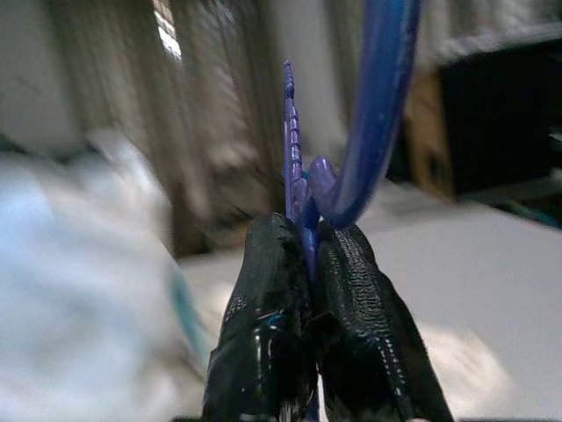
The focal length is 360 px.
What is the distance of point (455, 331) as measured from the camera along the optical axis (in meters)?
0.399

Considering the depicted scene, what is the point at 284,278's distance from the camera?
0.065m

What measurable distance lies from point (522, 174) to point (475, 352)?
66.0 cm

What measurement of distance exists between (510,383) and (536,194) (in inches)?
27.44

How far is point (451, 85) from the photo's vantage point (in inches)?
32.35

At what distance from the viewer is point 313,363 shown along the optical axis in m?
0.064

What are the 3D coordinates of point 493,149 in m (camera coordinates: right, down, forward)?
(0.503, -0.142, 0.835)

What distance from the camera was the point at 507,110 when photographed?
0.823 metres

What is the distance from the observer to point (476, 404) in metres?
0.297

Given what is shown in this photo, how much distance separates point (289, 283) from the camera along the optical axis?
0.065 metres

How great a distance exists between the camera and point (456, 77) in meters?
0.818

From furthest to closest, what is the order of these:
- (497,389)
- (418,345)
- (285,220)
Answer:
(497,389) > (285,220) > (418,345)

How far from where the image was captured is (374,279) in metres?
0.064

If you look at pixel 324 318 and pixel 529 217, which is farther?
pixel 529 217

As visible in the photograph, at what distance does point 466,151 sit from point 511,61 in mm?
223

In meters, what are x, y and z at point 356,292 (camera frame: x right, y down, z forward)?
(0.013, 0.015, 0.062)

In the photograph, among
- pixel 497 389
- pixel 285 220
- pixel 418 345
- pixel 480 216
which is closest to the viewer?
pixel 418 345

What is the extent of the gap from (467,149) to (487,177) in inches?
3.28

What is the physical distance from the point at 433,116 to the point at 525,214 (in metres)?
0.332

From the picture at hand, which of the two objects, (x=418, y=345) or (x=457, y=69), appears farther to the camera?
(x=457, y=69)

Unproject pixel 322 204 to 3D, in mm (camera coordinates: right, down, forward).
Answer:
(7, -1, 63)

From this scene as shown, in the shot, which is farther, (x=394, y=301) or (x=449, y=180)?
(x=449, y=180)
